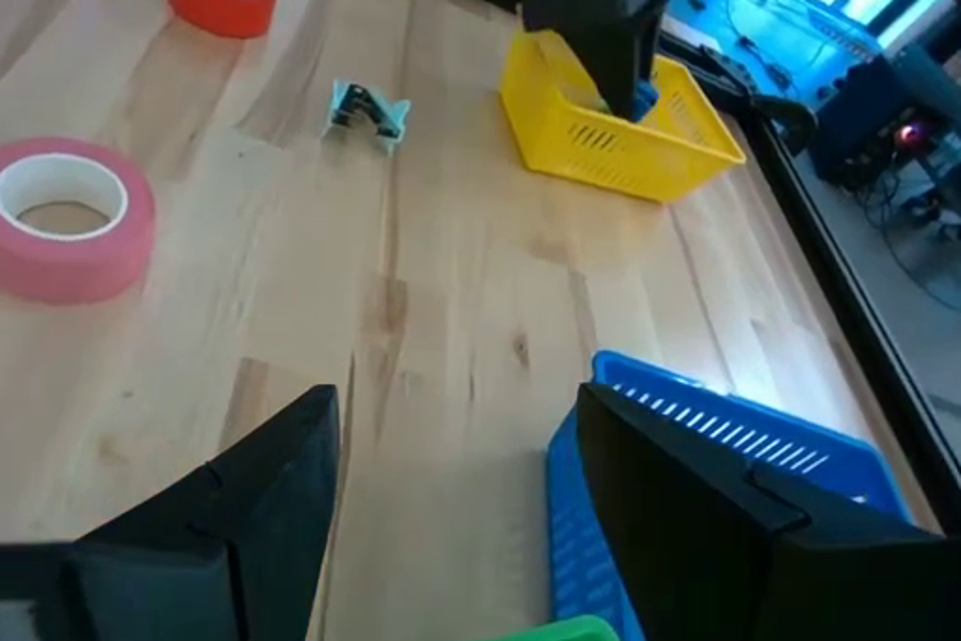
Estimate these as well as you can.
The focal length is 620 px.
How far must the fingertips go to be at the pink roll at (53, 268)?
16.8 cm

